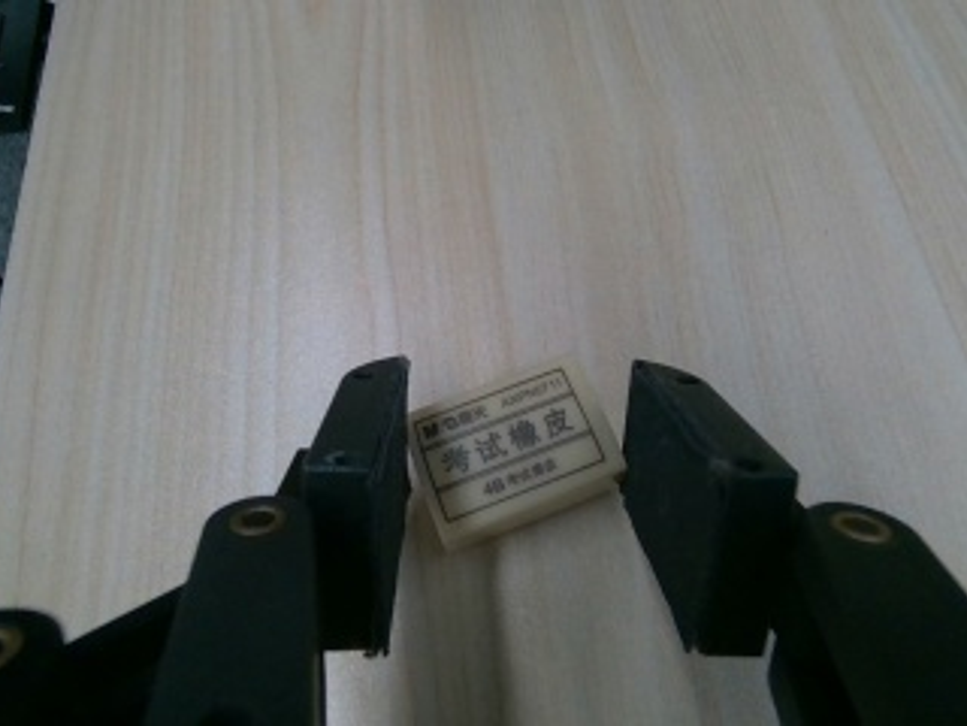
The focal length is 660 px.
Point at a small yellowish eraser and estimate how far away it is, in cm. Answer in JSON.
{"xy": [512, 446], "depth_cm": 10.7}
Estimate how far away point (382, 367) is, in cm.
9.1
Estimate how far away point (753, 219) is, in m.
0.134
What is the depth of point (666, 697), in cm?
10.3
